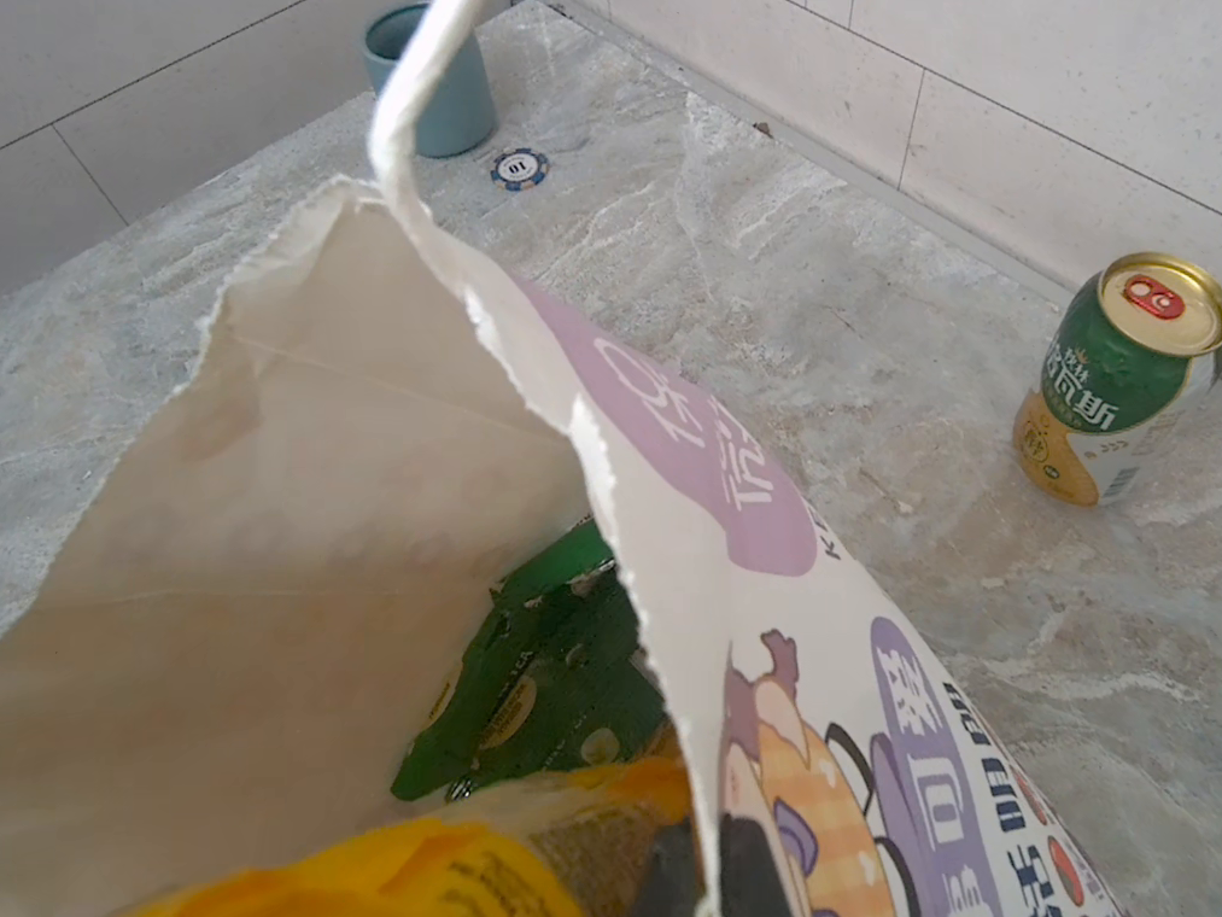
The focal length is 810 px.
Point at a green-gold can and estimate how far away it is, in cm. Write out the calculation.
Position in the image: (1132, 364)
Edges: (1035, 483), (1198, 268)
Apparent size = √((1198 - 1035)² + (483 - 268)²) = 270 px
Actual size ≈ 11.9 cm
Distance = focal length × actual size / apparent size = 810 × 11.9 / 270 = 35.7 cm
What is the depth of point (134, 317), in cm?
50.9
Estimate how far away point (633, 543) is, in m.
0.106
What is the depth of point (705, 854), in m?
0.082
